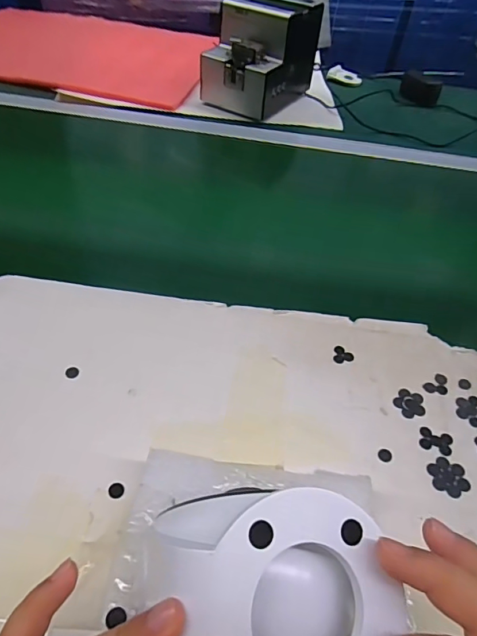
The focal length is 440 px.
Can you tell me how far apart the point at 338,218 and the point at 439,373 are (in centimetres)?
90.7

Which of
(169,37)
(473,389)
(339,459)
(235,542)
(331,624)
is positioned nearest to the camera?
(235,542)

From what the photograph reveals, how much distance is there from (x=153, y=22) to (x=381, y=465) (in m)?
1.07

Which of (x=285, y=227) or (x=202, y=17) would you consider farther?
(x=285, y=227)

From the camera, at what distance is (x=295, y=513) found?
0.18 meters

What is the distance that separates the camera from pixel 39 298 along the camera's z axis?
413 mm

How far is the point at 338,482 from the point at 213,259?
3.552 ft

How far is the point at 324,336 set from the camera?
16.19 inches

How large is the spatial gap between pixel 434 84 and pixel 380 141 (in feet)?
0.68

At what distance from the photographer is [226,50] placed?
0.71 metres

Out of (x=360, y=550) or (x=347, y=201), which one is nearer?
(x=360, y=550)

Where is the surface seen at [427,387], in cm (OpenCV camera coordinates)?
(16.5, 6.1, 38.9)

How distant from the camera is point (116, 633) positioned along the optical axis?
157 millimetres

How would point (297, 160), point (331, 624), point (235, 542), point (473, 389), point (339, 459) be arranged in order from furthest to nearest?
point (297, 160), point (473, 389), point (339, 459), point (331, 624), point (235, 542)

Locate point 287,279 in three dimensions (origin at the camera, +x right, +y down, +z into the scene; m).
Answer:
(0.147, -0.116, 1.324)

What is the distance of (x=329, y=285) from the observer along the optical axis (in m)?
1.30

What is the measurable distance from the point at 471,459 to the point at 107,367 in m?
0.30

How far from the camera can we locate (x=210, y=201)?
1.27 metres

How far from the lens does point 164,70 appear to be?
828 millimetres

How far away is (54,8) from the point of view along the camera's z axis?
101.2 centimetres

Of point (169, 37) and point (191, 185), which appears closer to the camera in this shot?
point (169, 37)

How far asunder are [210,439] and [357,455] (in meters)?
0.11

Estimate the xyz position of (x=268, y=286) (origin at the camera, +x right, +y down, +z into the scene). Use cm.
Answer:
(9.1, -9.6, 133.9)
